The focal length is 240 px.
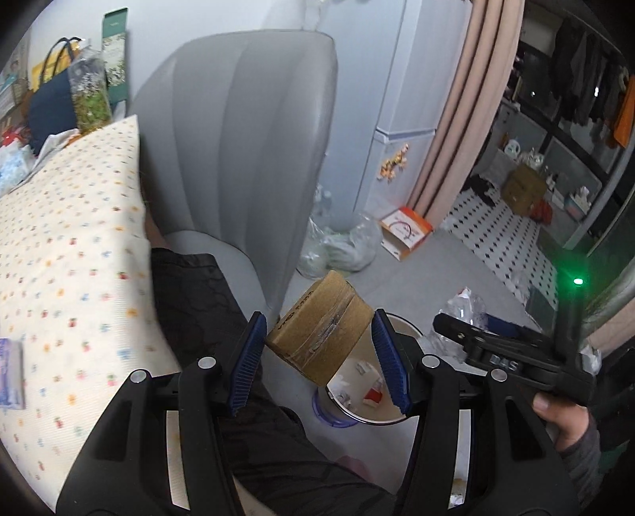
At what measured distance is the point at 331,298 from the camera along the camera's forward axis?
0.367ft

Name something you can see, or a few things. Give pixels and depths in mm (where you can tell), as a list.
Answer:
- small taped cardboard box [322,321]: 108 mm
- grey chair [246,151]: 381 mm
- white fridge [397,119]: 711 mm
- dotted tablecloth [72,238]
- round white bin [365,419]: 355 mm

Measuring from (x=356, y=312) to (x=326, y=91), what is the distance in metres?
0.283

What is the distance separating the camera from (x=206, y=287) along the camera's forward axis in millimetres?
409

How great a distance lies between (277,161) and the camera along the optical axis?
1.073 feet

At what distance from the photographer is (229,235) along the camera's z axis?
530mm

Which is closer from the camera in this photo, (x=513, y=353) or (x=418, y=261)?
(x=513, y=353)

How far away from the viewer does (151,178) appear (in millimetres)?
442

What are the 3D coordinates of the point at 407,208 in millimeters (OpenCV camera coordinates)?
(500, -250, 1275)

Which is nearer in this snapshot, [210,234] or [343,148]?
[210,234]

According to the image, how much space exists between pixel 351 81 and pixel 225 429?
984mm

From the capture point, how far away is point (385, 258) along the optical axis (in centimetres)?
116.3

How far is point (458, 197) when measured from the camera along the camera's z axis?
1.698m

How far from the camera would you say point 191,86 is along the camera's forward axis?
35.5 centimetres

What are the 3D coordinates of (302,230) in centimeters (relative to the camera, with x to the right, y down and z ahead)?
(-2.2, -3.5, 35.4)

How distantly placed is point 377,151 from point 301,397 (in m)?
0.904

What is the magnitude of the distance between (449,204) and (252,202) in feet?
3.575

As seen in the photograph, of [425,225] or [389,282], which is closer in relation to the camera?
[389,282]
